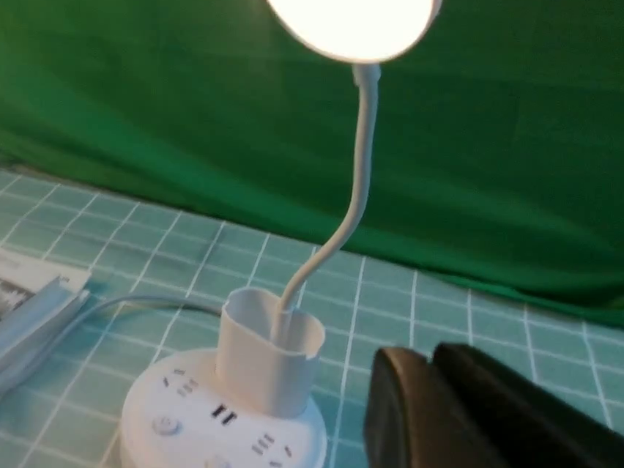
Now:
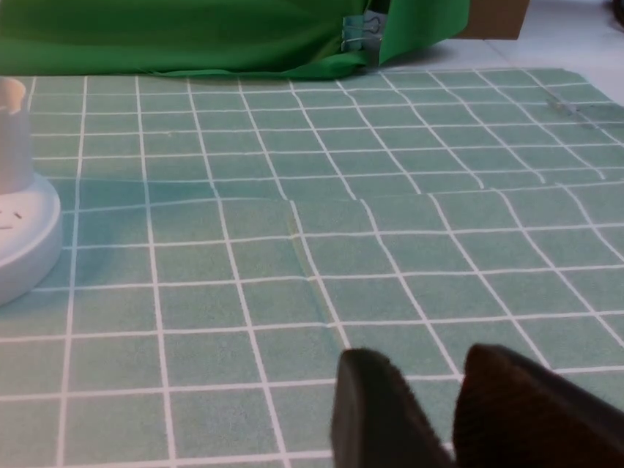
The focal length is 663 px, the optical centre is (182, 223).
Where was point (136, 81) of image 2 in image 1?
[414, 278]
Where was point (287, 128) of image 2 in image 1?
[571, 388]
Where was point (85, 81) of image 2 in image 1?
[362, 263]
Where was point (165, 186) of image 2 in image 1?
hidden
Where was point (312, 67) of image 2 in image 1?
[613, 314]
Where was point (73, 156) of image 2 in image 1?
[340, 361]
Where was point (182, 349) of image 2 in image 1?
out of view
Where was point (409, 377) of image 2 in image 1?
out of view
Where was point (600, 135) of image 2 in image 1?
out of view
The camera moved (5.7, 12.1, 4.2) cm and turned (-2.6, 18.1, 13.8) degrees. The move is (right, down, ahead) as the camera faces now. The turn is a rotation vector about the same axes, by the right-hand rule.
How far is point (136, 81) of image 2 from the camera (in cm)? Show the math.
In image 1: (414, 278)
Lens distortion: small
Corrected for the turn = (414, 278) rotated by (2.6, -18.1, -13.8) degrees = (200, 216)
Parallax in y = 216 - 81 = 135 px
Pixels from centre = 216 - 223 = -7 px
Depth = (focal length × move down - pixels from centre × move ahead) / parallax = (663 × 12.1 - (-7) × 4.2) / 135 = (8022.3 - (-29.4)) / 135 = 8051.7 / 135 = 59.6 cm
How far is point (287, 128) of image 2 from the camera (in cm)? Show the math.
In image 1: (571, 388)
Lens distortion: small
Corrected for the turn = (571, 388) rotated by (2.6, -18.1, -13.8) degrees = (347, 277)
Parallax in y = 277 - 128 = 149 px
Pixels from centre = 277 - 223 = 54 px
Depth = (focal length × move down - pixels from centre × move ahead) / parallax = (663 × 12.1 - 54 × 4.2) / 149 = (8022.3 - 226.8) / 149 = 7795.5 / 149 = 52.3 cm
